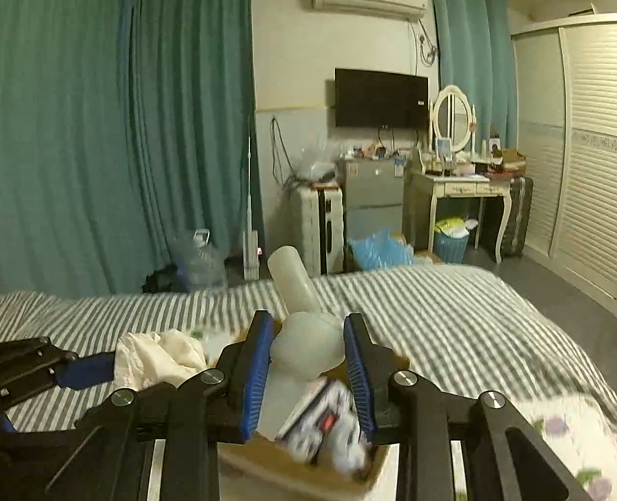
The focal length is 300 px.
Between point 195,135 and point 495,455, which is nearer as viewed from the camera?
point 495,455

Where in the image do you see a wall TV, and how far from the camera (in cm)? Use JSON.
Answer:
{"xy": [380, 99], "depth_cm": 189.3}

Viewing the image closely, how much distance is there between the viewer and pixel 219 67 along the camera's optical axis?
1.759 meters

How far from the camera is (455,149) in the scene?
6.750 feet

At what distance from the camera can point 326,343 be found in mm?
104

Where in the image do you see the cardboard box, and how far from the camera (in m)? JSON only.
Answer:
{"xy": [294, 469], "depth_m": 0.226}

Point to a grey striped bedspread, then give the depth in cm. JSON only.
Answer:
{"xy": [431, 315], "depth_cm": 55.4}

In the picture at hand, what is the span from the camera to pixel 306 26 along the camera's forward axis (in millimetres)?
1692

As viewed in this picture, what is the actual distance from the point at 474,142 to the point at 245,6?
204.8cm

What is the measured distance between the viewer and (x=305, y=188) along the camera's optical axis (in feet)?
5.968

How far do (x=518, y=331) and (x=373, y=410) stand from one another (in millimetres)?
552

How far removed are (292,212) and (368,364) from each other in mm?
1965

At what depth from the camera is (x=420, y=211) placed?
2.035m

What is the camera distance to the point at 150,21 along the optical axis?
4.883ft

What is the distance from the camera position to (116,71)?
57.06 inches

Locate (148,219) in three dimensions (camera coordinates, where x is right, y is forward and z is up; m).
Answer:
(-1.191, 2.006, 0.225)

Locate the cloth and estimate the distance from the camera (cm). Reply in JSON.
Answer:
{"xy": [157, 354], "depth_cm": 14.6}

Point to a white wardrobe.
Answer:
(602, 149)

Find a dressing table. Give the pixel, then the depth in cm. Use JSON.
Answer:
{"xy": [455, 188], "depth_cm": 183.3}

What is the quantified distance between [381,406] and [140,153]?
2.243 m

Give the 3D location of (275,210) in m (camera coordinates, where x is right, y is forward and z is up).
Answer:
(-0.242, 2.163, 0.286)

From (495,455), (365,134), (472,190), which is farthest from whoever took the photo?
(365,134)

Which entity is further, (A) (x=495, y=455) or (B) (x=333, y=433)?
(B) (x=333, y=433)
